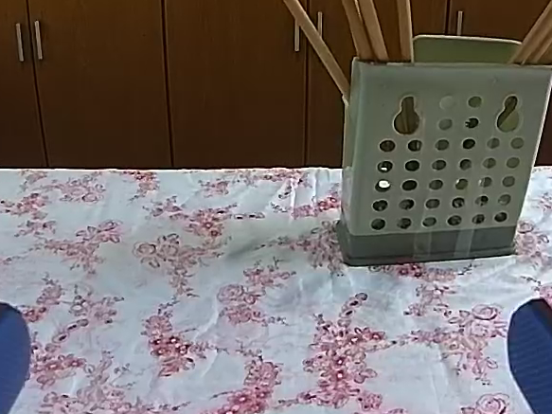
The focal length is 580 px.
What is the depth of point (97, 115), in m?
1.54
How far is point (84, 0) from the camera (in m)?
1.41
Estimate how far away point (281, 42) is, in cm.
146.8
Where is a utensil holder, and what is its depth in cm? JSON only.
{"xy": [440, 135], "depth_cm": 34.1}
